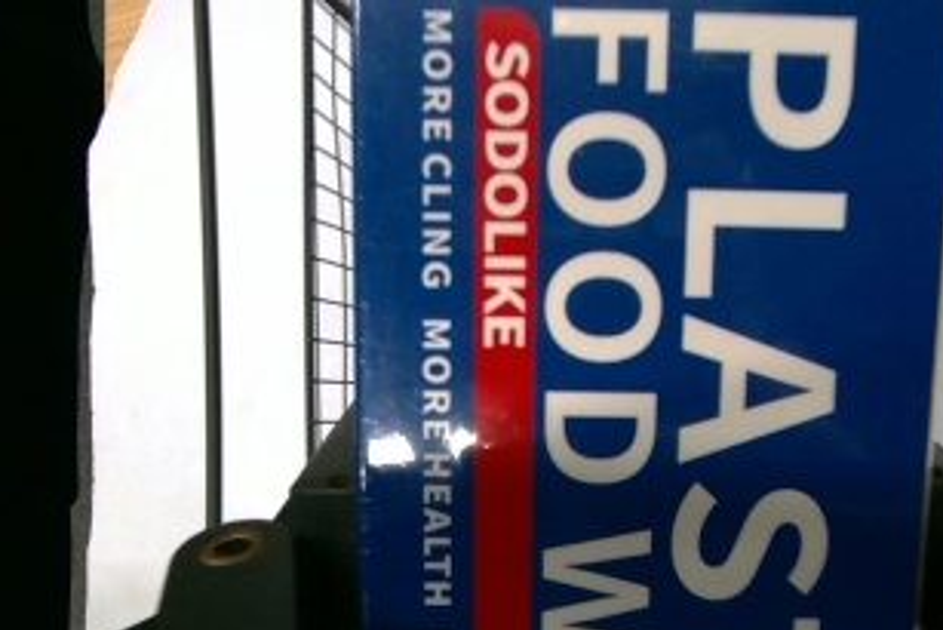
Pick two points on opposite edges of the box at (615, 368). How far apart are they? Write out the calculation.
Actual size ≈ 5.5 cm
Endpoints: (357, 368), (932, 368)
Apparent size = 932 - 357 = 575 px
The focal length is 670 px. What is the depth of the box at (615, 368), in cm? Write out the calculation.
Depth = focal length * actual size / apparent size = 670 * 5.5 / 575 = 6.4 cm
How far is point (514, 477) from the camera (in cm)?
6.5
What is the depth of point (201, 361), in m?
0.327
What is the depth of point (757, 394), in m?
0.065
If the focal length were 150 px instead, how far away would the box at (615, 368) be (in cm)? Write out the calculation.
Depth = focal length * actual size / apparent size = 150 * 5.5 / 575 = 1.4 cm
